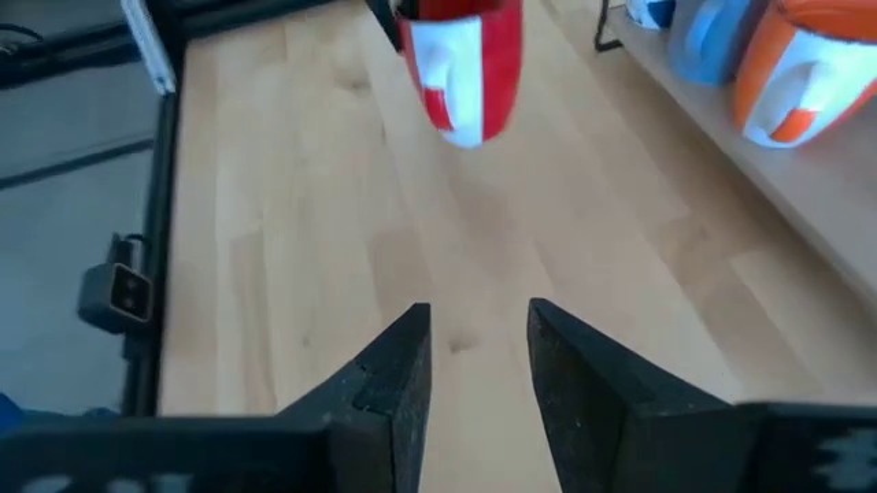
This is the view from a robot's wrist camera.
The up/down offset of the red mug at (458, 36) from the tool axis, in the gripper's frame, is 0.079m up.
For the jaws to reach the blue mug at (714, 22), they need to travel 0.205m to the right, 0.098m up and 0.290m forward.
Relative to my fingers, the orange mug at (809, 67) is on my right.
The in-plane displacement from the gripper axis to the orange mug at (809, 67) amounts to 0.226m to the right and 0.063m up.
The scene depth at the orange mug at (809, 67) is 0.282m.
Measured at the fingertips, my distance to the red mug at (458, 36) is 0.203m.
